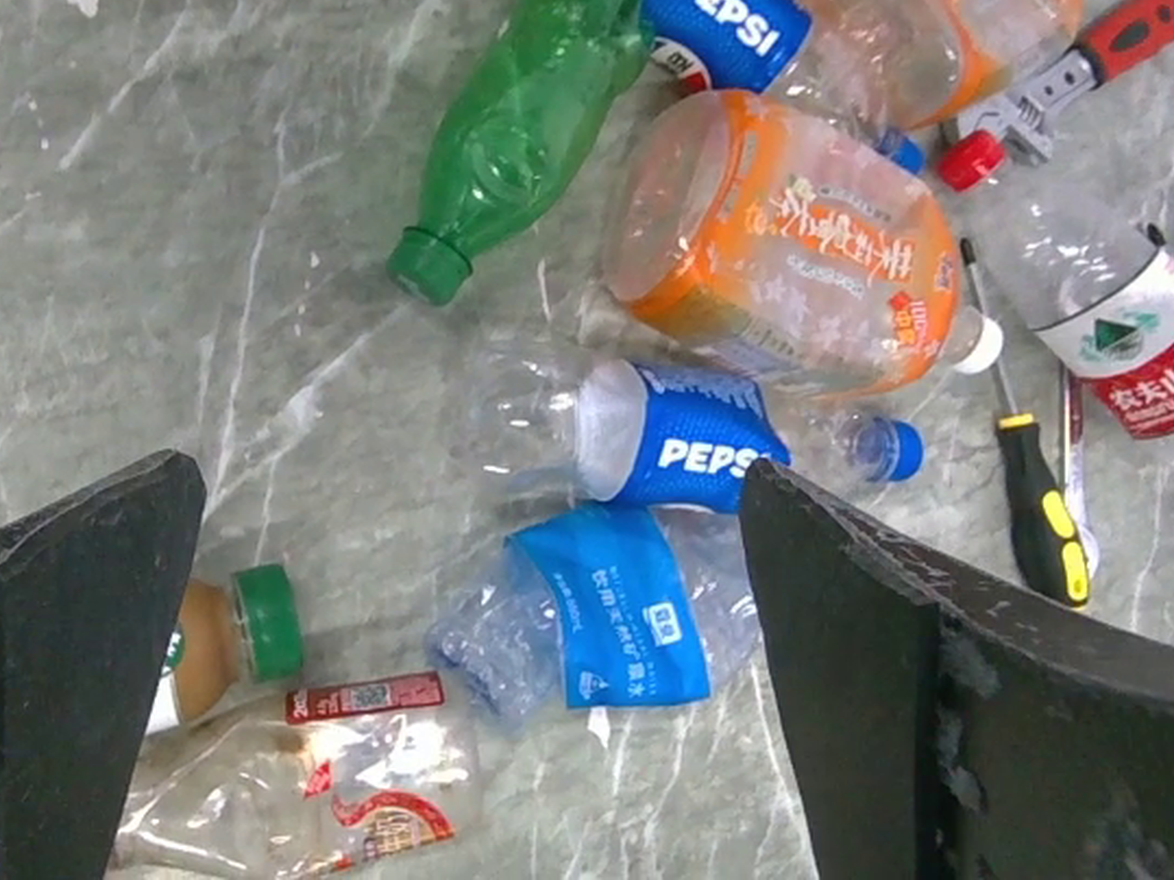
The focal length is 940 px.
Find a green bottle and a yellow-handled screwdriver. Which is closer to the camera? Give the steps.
Green bottle: at (567, 53), depth ≈ 38.2 cm
Yellow-handled screwdriver: at (1042, 530), depth ≈ 47.5 cm
Compare the depths: 38.2 < 47.5
Answer: green bottle
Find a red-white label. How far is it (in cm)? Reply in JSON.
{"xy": [1164, 362], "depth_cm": 46.4}
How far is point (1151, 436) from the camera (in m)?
0.496
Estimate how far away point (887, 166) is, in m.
0.422
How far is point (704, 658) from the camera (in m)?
0.381
